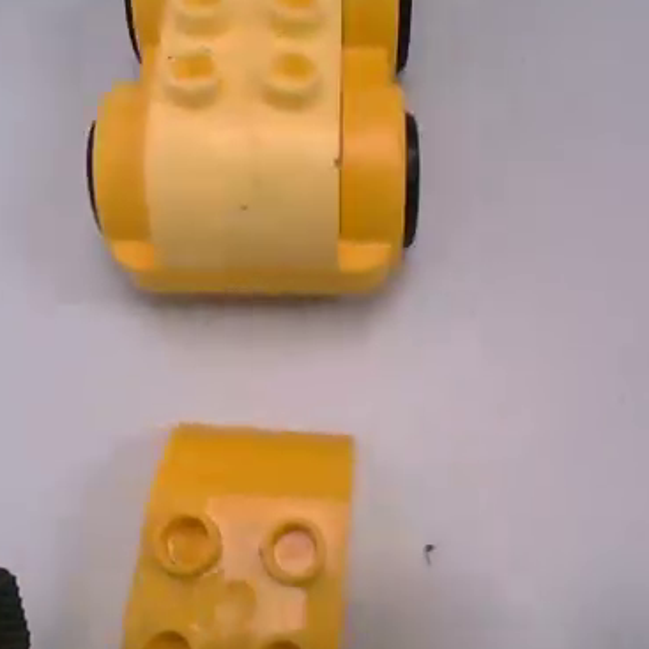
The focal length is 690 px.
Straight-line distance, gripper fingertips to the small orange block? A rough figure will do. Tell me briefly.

About 18 mm straight-line.

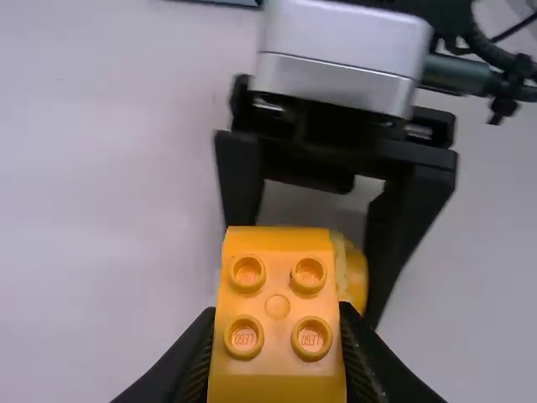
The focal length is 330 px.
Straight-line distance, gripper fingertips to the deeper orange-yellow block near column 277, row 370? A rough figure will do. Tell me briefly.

About 16 mm straight-line.

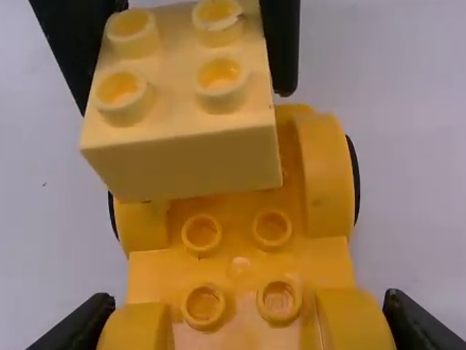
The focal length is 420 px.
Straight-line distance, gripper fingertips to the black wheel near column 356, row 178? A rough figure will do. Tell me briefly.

About 42 mm straight-line.

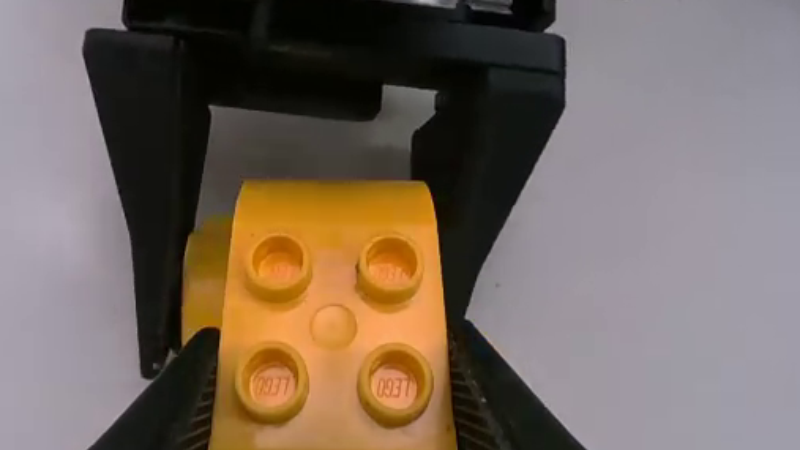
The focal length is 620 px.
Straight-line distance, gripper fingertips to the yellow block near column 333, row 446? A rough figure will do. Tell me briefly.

About 18 mm straight-line.

